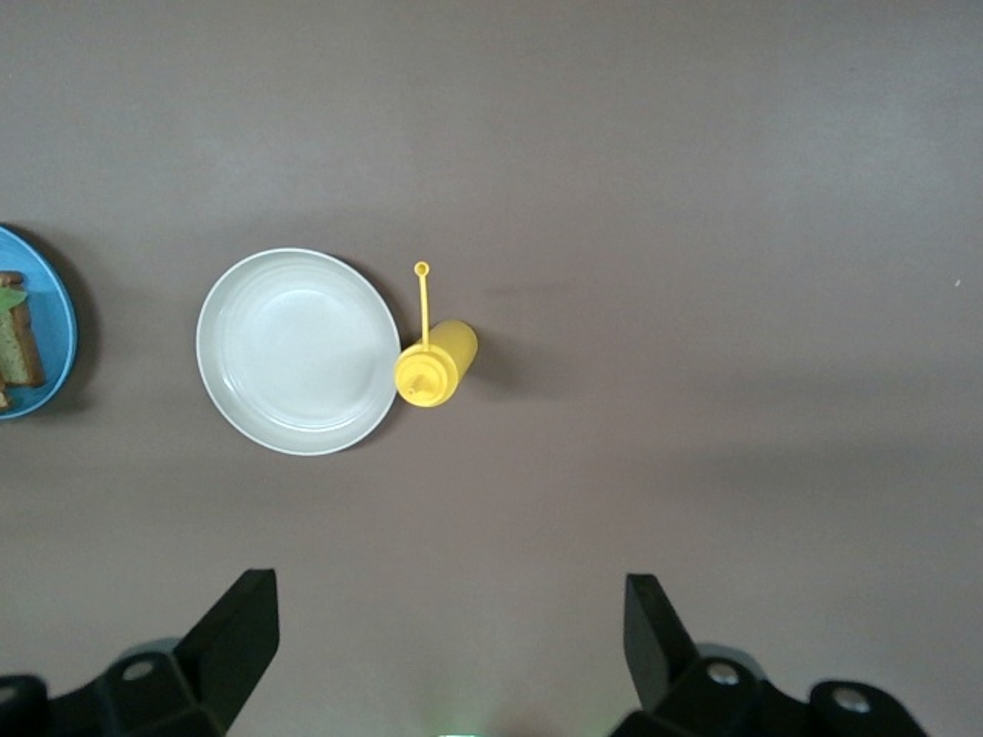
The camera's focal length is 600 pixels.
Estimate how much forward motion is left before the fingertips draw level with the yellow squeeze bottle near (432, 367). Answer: 261 mm.
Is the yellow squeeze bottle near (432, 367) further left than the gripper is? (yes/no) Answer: Yes.
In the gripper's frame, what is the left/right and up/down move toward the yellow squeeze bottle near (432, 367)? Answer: Left 31 mm, up 32 mm.
